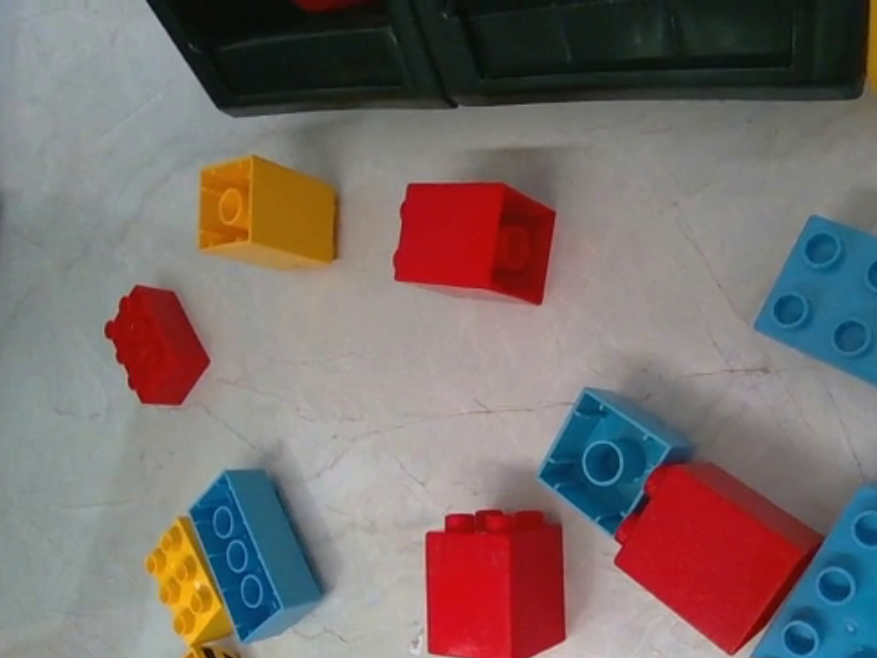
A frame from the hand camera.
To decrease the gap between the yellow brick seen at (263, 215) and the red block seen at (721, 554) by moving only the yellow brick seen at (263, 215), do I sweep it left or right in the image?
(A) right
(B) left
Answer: (A)
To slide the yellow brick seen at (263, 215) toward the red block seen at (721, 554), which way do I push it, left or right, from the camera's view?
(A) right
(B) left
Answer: (A)
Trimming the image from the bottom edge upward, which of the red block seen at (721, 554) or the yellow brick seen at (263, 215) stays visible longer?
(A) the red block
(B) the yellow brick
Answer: (B)
